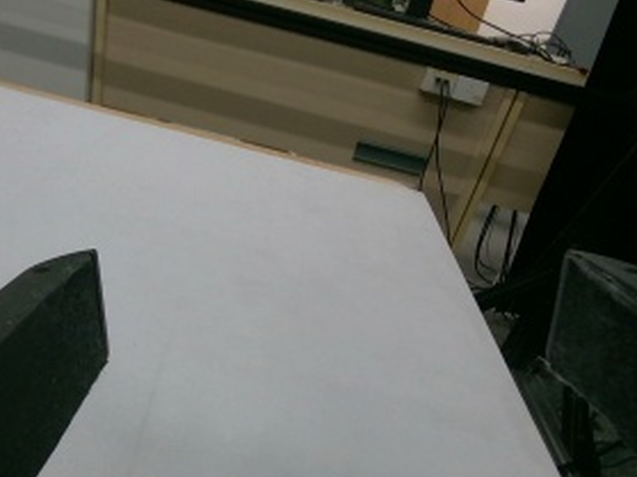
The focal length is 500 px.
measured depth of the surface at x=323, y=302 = 244 millimetres.
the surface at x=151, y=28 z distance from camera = 1256 millimetres.
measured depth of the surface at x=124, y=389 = 163 millimetres.
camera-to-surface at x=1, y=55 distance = 1324 millimetres.
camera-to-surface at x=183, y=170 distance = 350 millimetres.
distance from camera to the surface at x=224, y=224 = 289 millimetres.
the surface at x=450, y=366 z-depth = 225 millimetres.
